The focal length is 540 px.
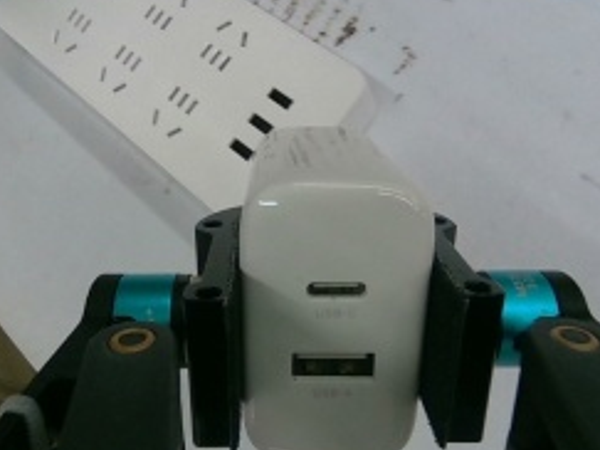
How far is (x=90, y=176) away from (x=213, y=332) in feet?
0.786

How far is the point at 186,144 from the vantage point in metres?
0.243

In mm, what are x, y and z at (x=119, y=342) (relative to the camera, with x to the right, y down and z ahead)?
(-24, 16, 70)

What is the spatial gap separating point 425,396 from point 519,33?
0.656ft

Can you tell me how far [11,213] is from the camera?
0.985 ft

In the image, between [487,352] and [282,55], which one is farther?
[282,55]

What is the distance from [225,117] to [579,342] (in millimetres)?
190

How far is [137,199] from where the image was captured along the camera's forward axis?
27.9 centimetres

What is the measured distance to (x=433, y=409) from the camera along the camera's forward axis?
90 millimetres

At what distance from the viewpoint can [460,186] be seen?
9.27 inches

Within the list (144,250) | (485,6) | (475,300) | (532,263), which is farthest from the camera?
(144,250)

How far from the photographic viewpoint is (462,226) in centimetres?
23.2

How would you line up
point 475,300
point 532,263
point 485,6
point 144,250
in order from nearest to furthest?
point 475,300 → point 532,263 → point 485,6 → point 144,250

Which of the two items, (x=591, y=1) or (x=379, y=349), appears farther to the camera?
(x=591, y=1)

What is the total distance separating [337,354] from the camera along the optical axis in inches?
3.50

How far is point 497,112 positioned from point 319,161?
0.171 meters

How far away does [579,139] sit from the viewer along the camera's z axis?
0.226 meters

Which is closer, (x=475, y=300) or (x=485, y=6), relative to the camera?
(x=475, y=300)

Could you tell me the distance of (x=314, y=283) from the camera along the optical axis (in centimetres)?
8.5

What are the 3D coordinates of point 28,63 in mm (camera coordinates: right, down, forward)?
(-167, -99, 316)

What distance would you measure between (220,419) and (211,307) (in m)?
0.020

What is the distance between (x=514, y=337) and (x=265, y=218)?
4.3 cm

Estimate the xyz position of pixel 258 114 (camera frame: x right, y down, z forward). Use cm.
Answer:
(-1.9, -4.8, 23.5)
